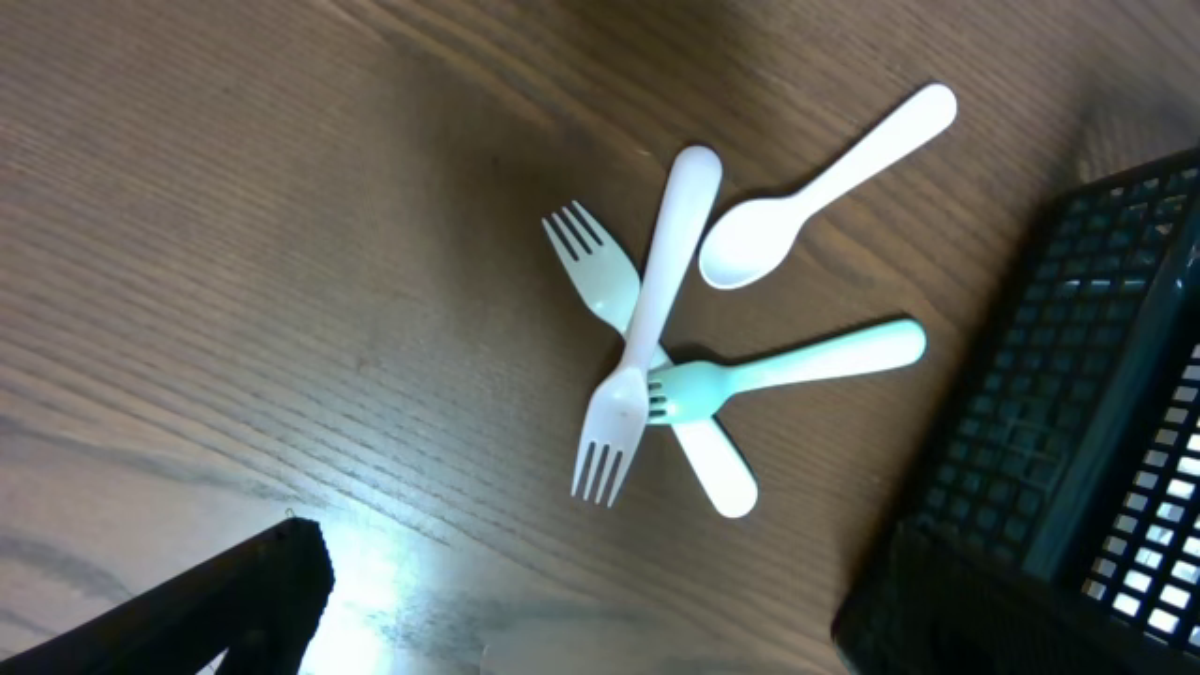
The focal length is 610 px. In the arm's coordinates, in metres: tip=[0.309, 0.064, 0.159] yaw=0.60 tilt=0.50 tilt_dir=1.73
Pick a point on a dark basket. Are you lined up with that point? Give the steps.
Dark basket: at (1052, 486)
Spot straight below the gripper: (510, 412)
Gap right in the image ~ 0.195 m
Gap up in the image ~ -0.022 m
Image right, in the arm's axes = (cos(yaw), sin(yaw)) = (cos(0.60), sin(0.60)) = (0.825, 0.565)
Image up, in the arm's axes = (-sin(yaw), cos(yaw)) = (-0.565, 0.825)
Move = gap right * image right + gap up * image up = 0.195 * (0.825, 0.565) + (-0.022) * (-0.565, 0.825) = (0.173, 0.092) m
Target = tip + move = (0.309, 0.064) + (0.173, 0.092) = (0.482, 0.156) m
Distance to move = sqrt(0.173**2 + 0.092**2) = 0.196 m
Lined up (within 0.02 m)? 0.196 >= 0.02, so no
